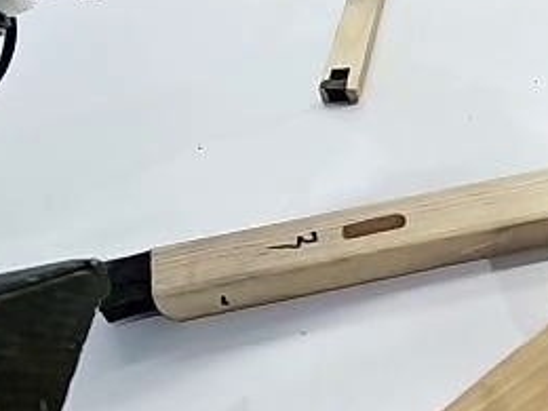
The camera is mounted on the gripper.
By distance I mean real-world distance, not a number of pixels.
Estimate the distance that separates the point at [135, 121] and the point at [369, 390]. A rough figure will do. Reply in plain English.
I'd say 10 inches.
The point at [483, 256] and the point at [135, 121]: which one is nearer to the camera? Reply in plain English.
The point at [483, 256] is closer.
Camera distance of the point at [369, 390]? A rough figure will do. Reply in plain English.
It's about 11 inches away.
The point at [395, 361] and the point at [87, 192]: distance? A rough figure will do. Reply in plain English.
Close to 9 inches.
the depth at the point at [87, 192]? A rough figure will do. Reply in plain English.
It's roughly 16 inches from the lens.
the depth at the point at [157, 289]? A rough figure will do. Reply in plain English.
The depth is 12 inches.
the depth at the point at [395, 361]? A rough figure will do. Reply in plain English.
Depth: 11 inches.
